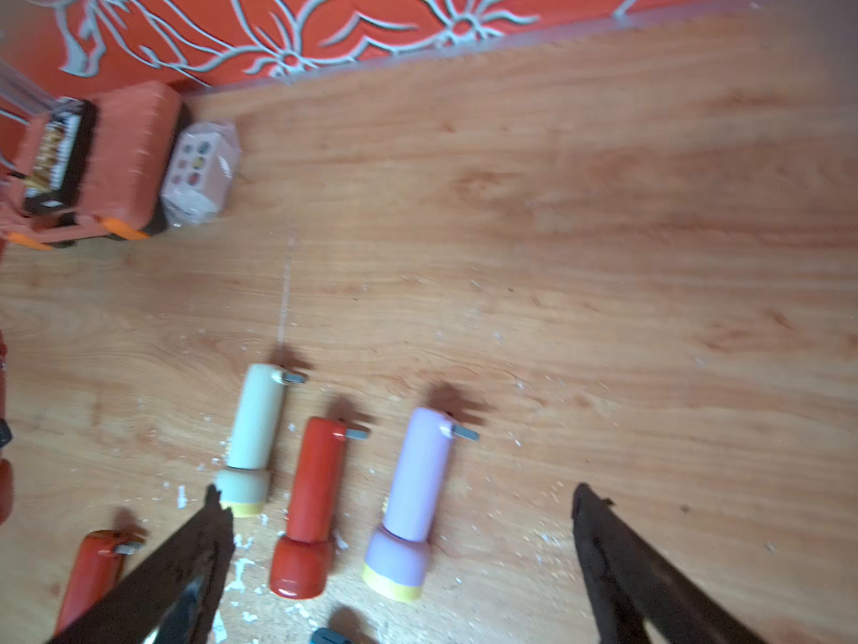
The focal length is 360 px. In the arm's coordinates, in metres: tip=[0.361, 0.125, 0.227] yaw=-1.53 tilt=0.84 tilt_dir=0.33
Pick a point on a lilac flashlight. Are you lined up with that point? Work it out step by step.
Lilac flashlight: pixel (398, 548)
Going straight down, the gripper lands at: (484, 471)
Error right in the picture ≈ -0.059 m
Error up in the picture ≈ -0.047 m
Picture right, in the arm's axes = (cos(yaw), sin(yaw)) = (cos(-1.53), sin(-1.53)) = (0.041, -0.999)
Picture up, in the arm's axes = (-sin(yaw), cos(yaw)) = (0.999, 0.041)
Move = error right · picture right + error up · picture up = -0.059 · (0.041, -0.999) + (-0.047) · (0.999, 0.041) = (-0.049, 0.057) m
Target = tip + move = (0.361, 0.125) + (-0.049, 0.057) = (0.312, 0.182) m
Length of the move = √((-0.049)² + 0.057²) = 0.075 m
Lined up (within 0.02 m)? 0.075 ≥ 0.02, so no
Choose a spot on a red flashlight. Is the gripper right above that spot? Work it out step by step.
Red flashlight: pixel (302, 560)
Going straight down, the gripper lands at: (484, 471)
Error right in the picture ≈ -0.138 m
Error up in the picture ≈ -0.059 m
Picture right, in the arm's axes = (cos(yaw), sin(yaw)) = (cos(-1.53), sin(-1.53)) = (0.041, -0.999)
Picture up, in the arm's axes = (-sin(yaw), cos(yaw)) = (0.999, 0.041)
Move = error right · picture right + error up · picture up = -0.138 · (0.041, -0.999) + (-0.059) · (0.999, 0.041) = (-0.065, 0.135) m
Target = tip + move = (0.361, 0.125) + (-0.065, 0.135) = (0.296, 0.260) m
Length of the move = √((-0.065)² + 0.135²) = 0.150 m
Lined up (within 0.02 m)? 0.150 ≥ 0.02, so no
